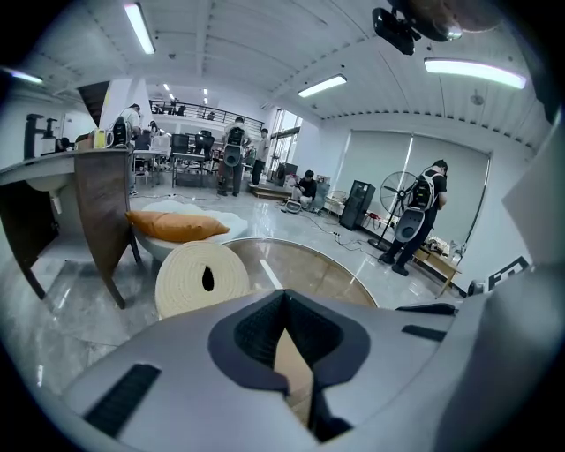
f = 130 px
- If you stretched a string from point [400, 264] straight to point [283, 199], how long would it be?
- Estimated: 3.08 metres.
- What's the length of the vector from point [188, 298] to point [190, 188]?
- 3.34 metres or so.
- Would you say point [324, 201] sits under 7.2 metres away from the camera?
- Yes.
